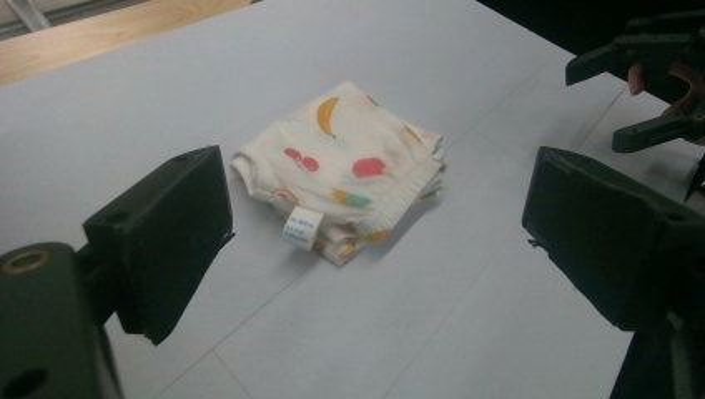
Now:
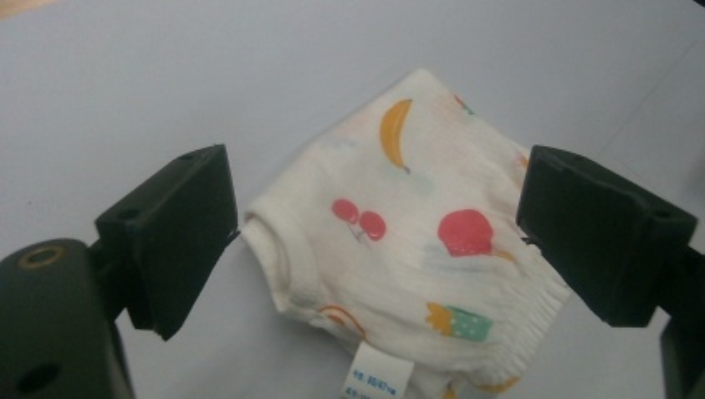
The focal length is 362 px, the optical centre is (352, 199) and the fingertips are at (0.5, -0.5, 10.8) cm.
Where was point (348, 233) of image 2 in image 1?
[293, 163]
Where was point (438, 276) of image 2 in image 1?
[346, 186]
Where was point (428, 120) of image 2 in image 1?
[348, 109]
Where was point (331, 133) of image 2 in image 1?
[286, 115]
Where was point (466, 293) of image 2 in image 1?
[360, 190]
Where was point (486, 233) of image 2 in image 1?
[380, 167]
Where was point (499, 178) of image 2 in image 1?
[393, 140]
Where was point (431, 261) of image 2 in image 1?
[344, 180]
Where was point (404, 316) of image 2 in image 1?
[320, 193]
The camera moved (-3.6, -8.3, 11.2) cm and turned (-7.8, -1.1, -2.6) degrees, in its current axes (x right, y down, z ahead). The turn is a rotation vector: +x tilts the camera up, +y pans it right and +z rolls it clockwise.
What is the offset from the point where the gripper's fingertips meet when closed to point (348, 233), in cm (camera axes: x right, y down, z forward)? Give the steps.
In image 1: (293, 163)
Lens distortion: small
Without the rotation = (293, 163) rotated by (7.8, 1.1, 2.6) degrees = (302, 110)
Shift in y = 110 − 233 = -123 px
Pixels from centre = 110 − 199 = -89 px
Depth = (focal length × move down − pixels from centre × move ahead) ÷ shift = (362 × (-8.3) − (-89) × 11.2) ÷ (-123) = (-3004.6 − (-996.8)) ÷ (-123) = -2007.8 ÷ (-123) = 16.3 cm
Right of the camera = (x − centre x) × depth ÷ focal length = (348 − 352) × 16.3 ÷ 362 = -0.2 cm
Down from the camera = (y − centre y) × depth ÷ focal length = (233 − 199) × 16.3 ÷ 362 = 1.5 cm
Offset = (right, down, depth) − fingertips = (-0.2, 1.5, 16.3) − (0.5, -0.5, 10.8) = (-0.7, 2.0, 5.5) cm
Between the fingers? no
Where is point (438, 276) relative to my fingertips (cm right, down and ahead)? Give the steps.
In image 1: (346, 186)
Lens distortion: small
Without the rotation = (346, 186) rotated by (7.8, 1.1, 2.6) degrees = (355, 136)
Shift in y = 136 − 276 = -140 px
Pixels from centre = 136 − 199 = -63 px
Depth = (focal length × move down − pixels from centre × move ahead) ÷ shift = (362 × (-8.3) − (-63) × 11.2) ÷ (-140) = (-3004.6 − (-705.6)) ÷ (-140) = -2299 ÷ (-140) = 16.4 cm
Right of the camera = (x − centre x) × depth ÷ focal length = (438 − 352) × 16.4 ÷ 362 = 3.9 cm
Down from the camera = (y − centre y) × depth ÷ focal length = (276 − 199) × 16.4 ÷ 362 = 3.5 cm
Offset = (right, down, depth) − fingertips = (3.9, 3.5, 16.4) − (0.5, -0.5, 10.8) = (3.4, 4.0, 5.6) cm
Between the fingers? no
